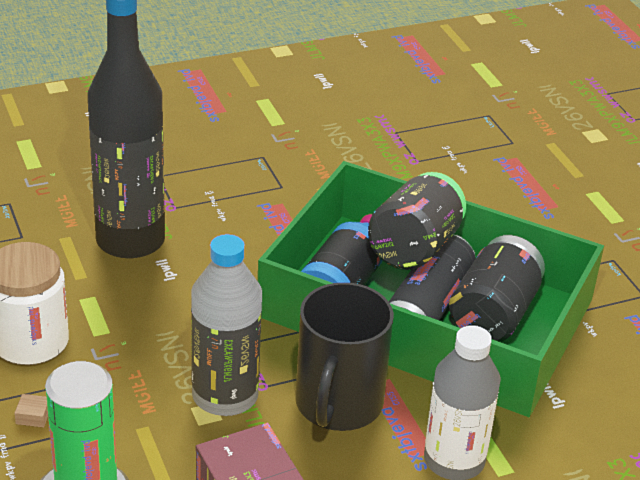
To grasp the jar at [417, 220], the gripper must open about 0.07 m.
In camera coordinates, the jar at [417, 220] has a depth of 1.40 m.
